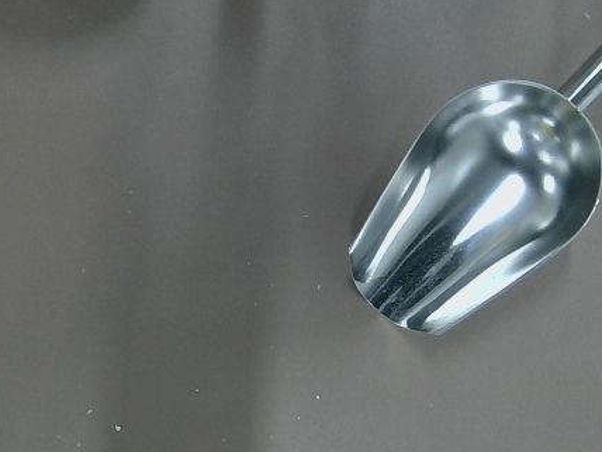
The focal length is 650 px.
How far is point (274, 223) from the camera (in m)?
0.385
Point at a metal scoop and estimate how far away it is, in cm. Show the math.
Position in the image: (494, 187)
Edges: (488, 85), (598, 195)
Size in pixels = √((598 - 488)² + (195 - 85)²) = 156 px
Real size ≈ 8.1 cm
Depth = focal length × real size / size in pixels = 650 × 8.1 / 156 = 33.8 cm
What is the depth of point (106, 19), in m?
0.396
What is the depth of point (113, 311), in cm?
38.6
